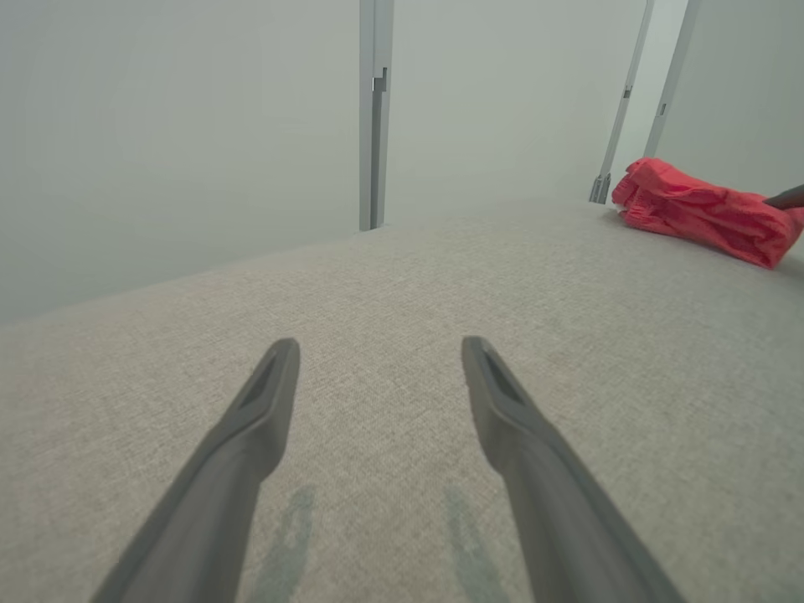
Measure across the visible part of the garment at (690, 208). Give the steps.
Physical size ≈ 14.9 cm
Opposite edges: (618, 184), (793, 244)
Apparent size = √((793 - 618)² + (244 - 184)²) = 185 px
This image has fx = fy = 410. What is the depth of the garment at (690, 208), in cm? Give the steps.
Depth = focal length × physical size / apparent size = 410 × 14.9 / 185 = 33.0 cm
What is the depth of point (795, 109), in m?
0.95
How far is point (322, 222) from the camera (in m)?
0.69
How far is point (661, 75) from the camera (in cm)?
117.6
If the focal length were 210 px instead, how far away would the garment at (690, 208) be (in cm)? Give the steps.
Depth = focal length × physical size / apparent size = 210 × 14.9 / 185 = 16.9 cm
